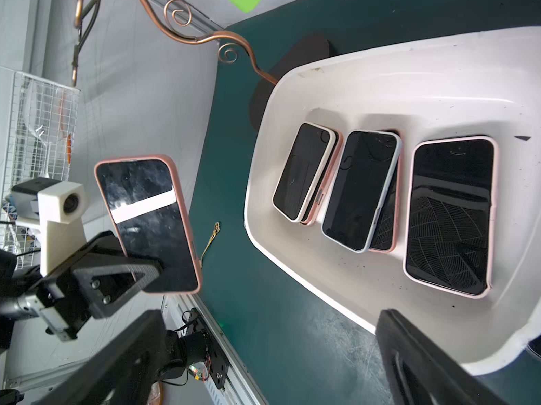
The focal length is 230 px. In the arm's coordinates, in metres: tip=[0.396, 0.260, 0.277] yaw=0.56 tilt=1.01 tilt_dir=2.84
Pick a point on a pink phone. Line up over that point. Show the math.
Pink phone: at (138, 182)
Spot straight below the gripper: (418, 282)
Offset right in the image: about -0.149 m
Offset up in the image: about 0.085 m
Image right, in the arm's axes = (cos(yaw), sin(yaw)) = (cos(0.56), sin(0.56)) = (0.847, 0.531)
Image up, in the arm's axes = (-sin(yaw), cos(yaw)) = (-0.531, 0.847)
Move = offset right * image right + offset up * image up = -0.149 * (0.847, 0.531) + 0.085 * (-0.531, 0.847) = (-0.171, -0.007) m
Target = tip + move = (0.396, 0.260) + (-0.171, -0.007) = (0.225, 0.253) m
Distance to move = sqrt((-0.171)^2 + (-0.007)^2) = 0.171 m
Lined up already (within 0.02 m)? 0.171 >= 0.02, so no
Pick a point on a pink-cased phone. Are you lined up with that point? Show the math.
Pink-cased phone: at (163, 158)
Spot straight below the gripper: (418, 282)
Offset right in the image: about -0.124 m
Offset up in the image: about 0.103 m
Image right, in the arm's axes = (cos(yaw), sin(yaw)) = (cos(0.56), sin(0.56)) = (0.847, 0.531)
Image up, in the arm's axes = (-sin(yaw), cos(yaw)) = (-0.531, 0.847)
Move = offset right * image right + offset up * image up = -0.124 * (0.847, 0.531) + 0.103 * (-0.531, 0.847) = (-0.160, 0.021) m
Target = tip + move = (0.396, 0.260) + (-0.160, 0.021) = (0.236, 0.281) m
Distance to move = sqrt((-0.160)^2 + 0.021^2) = 0.161 m
Lined up (within 0.02 m)? 0.161 >= 0.02, so no
